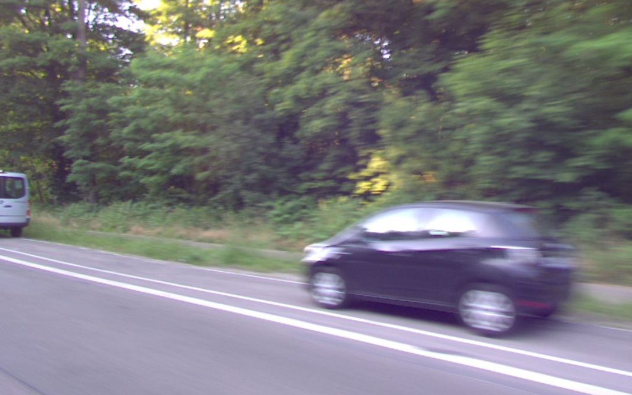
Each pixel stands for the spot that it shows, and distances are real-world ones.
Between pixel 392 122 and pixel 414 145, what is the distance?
86 centimetres

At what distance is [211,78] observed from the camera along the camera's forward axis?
65.8 feet

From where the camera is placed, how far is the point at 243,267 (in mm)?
14421

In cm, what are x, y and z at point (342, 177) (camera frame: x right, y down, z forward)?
(89, -62, 1890)

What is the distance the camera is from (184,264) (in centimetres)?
1540

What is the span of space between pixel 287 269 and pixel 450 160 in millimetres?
6103

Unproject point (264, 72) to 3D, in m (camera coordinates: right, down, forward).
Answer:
(-1.92, -4.72, 23.17)

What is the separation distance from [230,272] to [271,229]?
560 centimetres

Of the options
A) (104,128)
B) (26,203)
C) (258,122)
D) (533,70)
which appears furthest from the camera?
(104,128)

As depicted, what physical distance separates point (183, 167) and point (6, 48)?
643 inches

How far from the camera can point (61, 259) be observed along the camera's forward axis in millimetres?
16221

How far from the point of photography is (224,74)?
885 inches

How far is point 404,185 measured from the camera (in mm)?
16789

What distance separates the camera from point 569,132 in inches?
479

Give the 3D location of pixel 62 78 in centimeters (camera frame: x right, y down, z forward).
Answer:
(-1328, -615, 3313)

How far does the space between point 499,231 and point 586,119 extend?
8.58 metres

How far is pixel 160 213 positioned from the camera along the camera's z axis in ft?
86.2

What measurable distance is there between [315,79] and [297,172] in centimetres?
510

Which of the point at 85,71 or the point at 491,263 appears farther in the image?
the point at 85,71

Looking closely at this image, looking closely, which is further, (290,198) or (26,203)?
(26,203)

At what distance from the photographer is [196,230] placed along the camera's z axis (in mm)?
23194

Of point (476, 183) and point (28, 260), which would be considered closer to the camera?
point (28, 260)

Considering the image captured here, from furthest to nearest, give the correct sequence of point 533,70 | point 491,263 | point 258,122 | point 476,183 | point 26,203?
point 26,203 > point 258,122 > point 476,183 > point 533,70 > point 491,263
